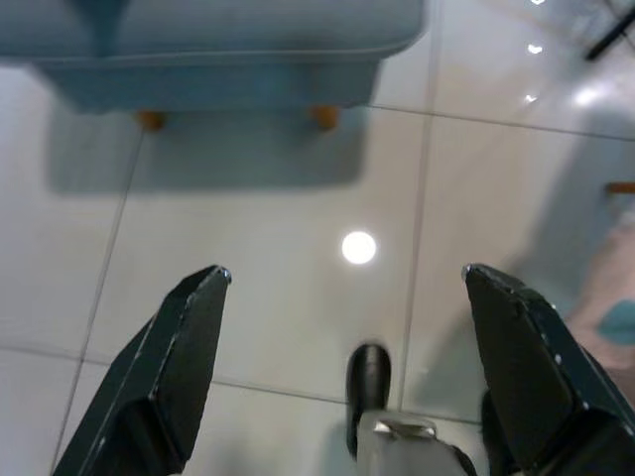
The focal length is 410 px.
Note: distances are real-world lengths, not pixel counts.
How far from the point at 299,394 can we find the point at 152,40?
1.867 feet

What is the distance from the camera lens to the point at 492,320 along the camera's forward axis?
0.306 ft

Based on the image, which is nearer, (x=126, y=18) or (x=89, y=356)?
(x=126, y=18)

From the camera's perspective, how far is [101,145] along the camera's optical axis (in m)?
0.843

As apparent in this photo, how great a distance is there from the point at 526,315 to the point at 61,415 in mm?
851

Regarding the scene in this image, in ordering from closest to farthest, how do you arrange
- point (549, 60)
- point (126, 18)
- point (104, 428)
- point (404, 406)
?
point (104, 428)
point (126, 18)
point (404, 406)
point (549, 60)

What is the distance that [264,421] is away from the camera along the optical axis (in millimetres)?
690

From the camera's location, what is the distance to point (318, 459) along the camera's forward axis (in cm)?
67.6

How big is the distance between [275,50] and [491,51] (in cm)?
61.1

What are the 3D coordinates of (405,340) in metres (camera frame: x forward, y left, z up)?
(0.722, -0.155, -0.185)

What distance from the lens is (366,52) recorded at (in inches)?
18.21

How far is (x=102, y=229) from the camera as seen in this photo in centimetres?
79.6

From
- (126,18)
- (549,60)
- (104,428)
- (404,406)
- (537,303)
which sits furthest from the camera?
(549,60)

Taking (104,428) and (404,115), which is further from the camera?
(404,115)

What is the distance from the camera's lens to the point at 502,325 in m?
0.088

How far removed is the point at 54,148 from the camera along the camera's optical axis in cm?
84.3

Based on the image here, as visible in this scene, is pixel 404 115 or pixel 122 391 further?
pixel 404 115

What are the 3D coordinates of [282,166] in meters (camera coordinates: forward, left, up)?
(0.837, 0.072, 0.144)

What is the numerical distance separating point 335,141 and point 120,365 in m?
0.791

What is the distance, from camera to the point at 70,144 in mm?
845

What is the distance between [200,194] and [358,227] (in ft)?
1.061

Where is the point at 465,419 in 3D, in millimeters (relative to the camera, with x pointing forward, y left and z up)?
(693, -253, -314)

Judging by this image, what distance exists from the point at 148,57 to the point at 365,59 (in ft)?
0.835
